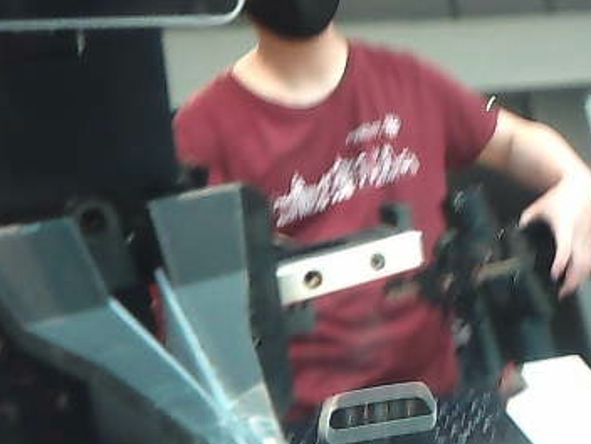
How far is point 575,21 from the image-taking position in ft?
11.679

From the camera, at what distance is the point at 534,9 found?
11.725 feet

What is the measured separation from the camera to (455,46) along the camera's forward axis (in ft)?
11.477

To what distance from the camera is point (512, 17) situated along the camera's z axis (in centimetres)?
355.7

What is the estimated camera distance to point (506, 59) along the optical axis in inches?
137.11
